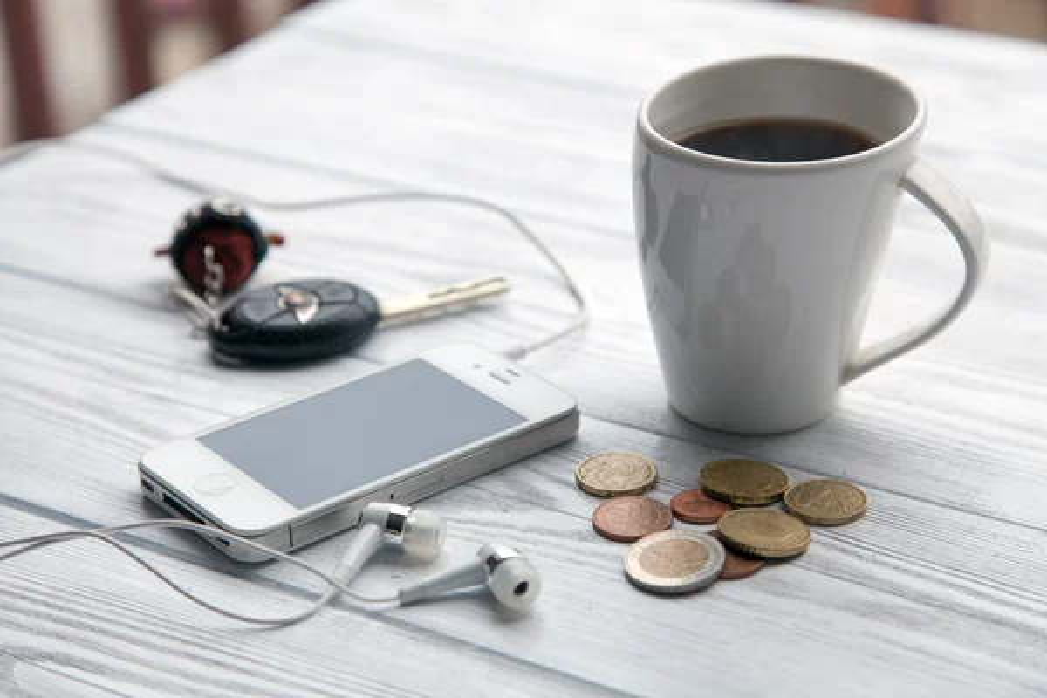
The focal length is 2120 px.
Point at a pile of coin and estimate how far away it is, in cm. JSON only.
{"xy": [711, 506], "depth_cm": 57.8}
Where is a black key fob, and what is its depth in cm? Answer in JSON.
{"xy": [294, 323], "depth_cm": 64.9}
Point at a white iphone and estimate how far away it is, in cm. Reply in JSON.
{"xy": [358, 449], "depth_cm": 59.0}
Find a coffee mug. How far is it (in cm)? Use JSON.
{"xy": [780, 238], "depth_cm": 57.0}
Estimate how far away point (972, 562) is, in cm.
55.9
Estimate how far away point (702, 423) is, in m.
0.619
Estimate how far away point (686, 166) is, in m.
0.568
